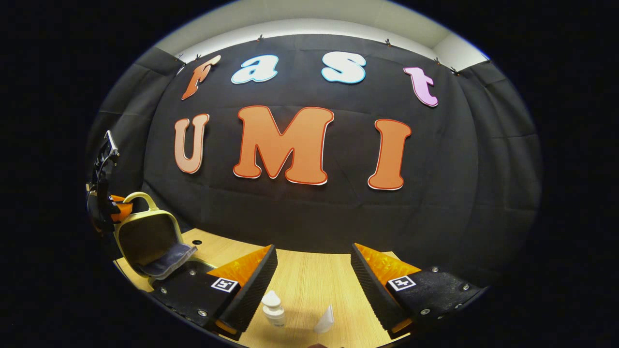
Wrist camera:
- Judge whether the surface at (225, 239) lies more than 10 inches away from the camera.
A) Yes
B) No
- A
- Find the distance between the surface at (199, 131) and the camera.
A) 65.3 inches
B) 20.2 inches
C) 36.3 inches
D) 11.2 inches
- B
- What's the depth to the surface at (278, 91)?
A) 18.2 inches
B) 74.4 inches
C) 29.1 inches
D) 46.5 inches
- A
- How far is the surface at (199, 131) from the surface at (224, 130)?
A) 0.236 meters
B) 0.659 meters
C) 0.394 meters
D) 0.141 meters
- D
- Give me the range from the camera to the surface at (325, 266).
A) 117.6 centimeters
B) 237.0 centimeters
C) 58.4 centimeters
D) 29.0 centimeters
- C
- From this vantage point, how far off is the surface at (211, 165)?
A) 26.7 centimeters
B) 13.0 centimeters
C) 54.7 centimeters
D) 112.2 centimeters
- C
